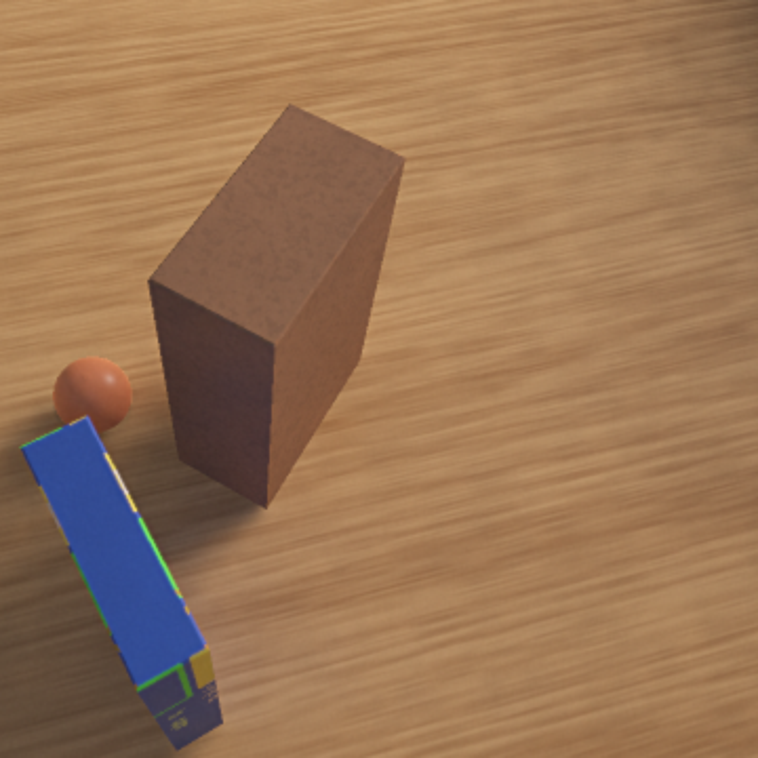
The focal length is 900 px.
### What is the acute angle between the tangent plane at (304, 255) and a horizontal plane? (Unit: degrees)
0 degrees

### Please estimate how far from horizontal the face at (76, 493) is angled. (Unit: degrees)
0 degrees

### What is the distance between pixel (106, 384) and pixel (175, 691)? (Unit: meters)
0.173 metres

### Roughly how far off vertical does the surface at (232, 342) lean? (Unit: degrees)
0 degrees

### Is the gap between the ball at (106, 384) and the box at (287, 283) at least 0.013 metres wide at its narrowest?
yes

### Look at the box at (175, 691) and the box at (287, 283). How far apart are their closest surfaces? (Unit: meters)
0.048 metres

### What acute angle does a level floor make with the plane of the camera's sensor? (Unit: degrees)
29 degrees

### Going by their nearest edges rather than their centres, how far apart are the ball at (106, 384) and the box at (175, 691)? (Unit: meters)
0.059 metres

